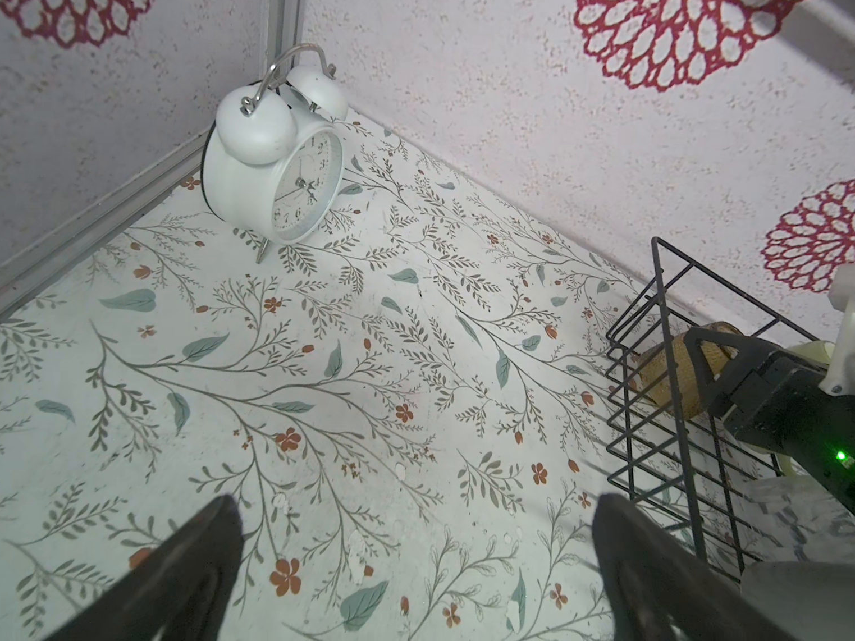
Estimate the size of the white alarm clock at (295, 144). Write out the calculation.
True span ≈ 12.3 cm
Edge pixels: (209, 207), (347, 107)
Span in pixels = √((347 - 209)² + (207 - 107)²) = 170 px
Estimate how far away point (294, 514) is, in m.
0.239
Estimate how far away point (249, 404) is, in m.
0.263
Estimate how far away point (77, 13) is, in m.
0.263
